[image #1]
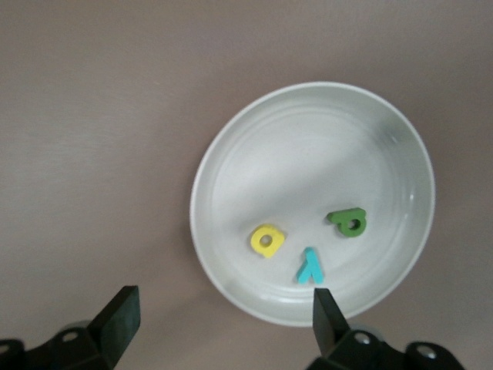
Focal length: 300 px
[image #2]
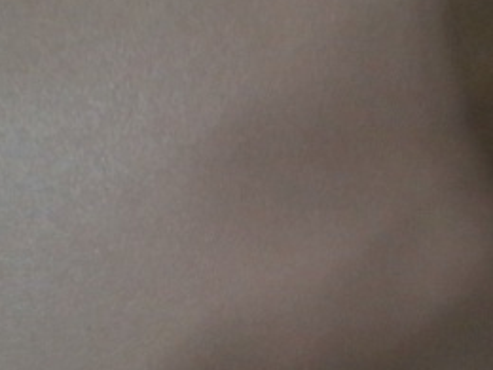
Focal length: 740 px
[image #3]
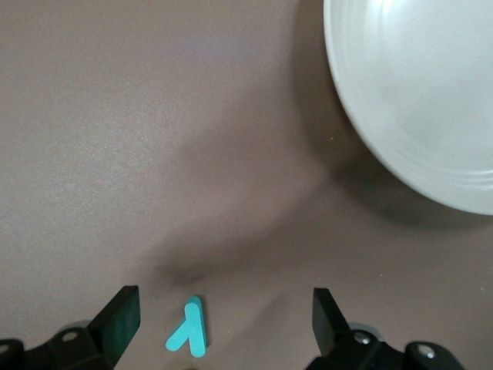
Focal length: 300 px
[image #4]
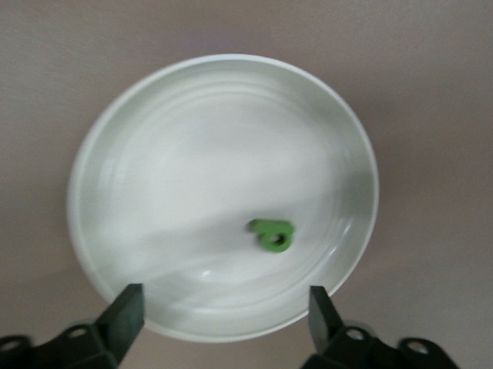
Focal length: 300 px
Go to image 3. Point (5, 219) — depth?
6.5 inches
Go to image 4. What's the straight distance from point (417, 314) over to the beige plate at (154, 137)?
11.1 inches
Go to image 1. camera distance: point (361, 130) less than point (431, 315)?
yes
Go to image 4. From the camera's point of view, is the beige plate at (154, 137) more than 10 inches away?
no
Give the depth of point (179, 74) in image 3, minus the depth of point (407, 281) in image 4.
-4.1 inches
